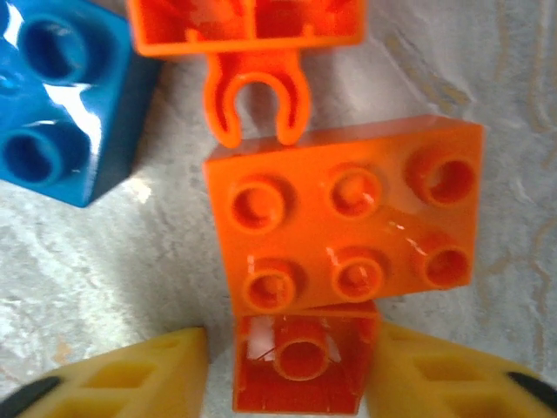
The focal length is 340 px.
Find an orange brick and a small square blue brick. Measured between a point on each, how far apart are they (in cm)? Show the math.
Orange brick: at (359, 213), depth ≈ 5.8 cm
Small square blue brick: at (76, 87), depth ≈ 5.1 cm
Offset across the image ≈ 4.9 cm
Depth offset = 5.8 − 5.1 = 0.7 cm
Straight-line distance = √(offset across the image² + depth offset²) = √(4.9² + 0.7²) = 4.9 cm
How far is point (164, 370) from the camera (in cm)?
6.6
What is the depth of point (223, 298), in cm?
8.8
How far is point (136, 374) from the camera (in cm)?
7.2
